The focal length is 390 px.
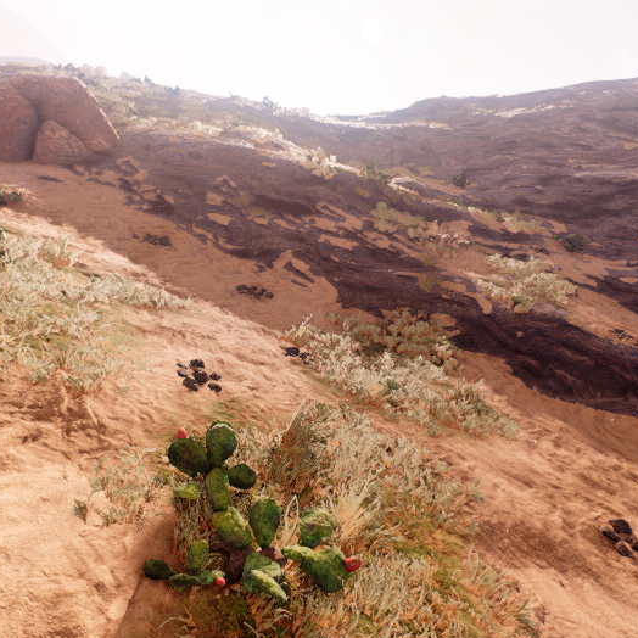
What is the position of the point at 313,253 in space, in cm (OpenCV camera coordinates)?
(-15, -146, 882)

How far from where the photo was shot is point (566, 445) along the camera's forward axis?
4681mm

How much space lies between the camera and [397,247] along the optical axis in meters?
9.59

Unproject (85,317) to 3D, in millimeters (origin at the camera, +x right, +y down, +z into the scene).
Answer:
(-2266, -16, 3671)

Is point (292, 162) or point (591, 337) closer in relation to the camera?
point (591, 337)

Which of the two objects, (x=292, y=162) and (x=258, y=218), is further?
(x=292, y=162)

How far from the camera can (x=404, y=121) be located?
1209 inches

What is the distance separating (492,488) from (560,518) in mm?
536

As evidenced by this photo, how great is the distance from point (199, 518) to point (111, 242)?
6.58 metres

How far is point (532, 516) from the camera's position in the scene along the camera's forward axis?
3.06 meters

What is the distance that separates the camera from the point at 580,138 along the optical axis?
70.1 ft

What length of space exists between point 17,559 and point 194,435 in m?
1.10

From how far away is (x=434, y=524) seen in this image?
2445mm

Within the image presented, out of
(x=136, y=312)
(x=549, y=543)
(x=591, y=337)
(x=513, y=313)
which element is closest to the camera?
(x=549, y=543)

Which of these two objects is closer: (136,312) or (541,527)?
(541,527)

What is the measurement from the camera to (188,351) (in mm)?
3952

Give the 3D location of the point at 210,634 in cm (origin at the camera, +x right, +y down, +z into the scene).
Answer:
(-41, 119, 141)

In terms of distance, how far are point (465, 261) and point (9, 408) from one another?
9358mm

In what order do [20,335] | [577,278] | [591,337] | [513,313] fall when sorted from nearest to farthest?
[20,335] → [591,337] → [513,313] → [577,278]

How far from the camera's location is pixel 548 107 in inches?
1065

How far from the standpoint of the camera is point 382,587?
68.7 inches

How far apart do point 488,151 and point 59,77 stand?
19.6 m

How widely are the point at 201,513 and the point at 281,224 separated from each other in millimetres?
8574
